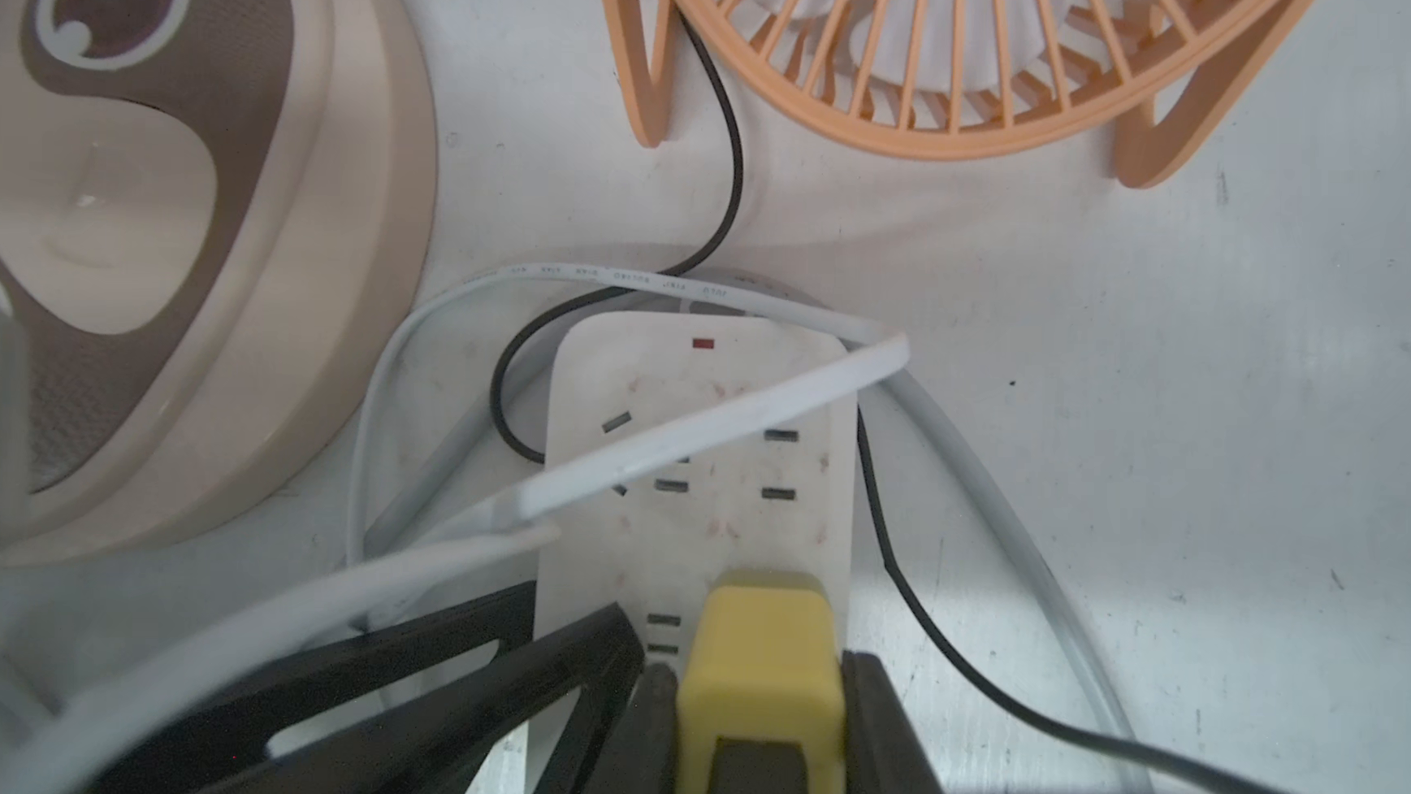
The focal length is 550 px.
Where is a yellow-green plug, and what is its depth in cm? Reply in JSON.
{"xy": [764, 618], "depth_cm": 9.4}
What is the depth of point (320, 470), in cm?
17.1
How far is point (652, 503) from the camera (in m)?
0.128
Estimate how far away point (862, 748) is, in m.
0.069
